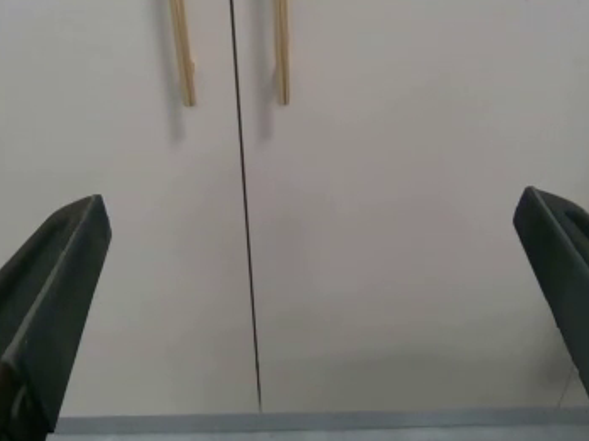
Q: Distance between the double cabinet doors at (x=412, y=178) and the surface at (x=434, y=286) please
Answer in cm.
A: around 13.7cm
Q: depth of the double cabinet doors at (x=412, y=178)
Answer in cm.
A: around 52.0cm
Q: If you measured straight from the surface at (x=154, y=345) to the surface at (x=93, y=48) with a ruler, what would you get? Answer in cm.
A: around 33.7cm
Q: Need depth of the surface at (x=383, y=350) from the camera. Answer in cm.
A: around 64.6cm
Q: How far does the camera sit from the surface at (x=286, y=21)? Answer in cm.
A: around 41.4cm
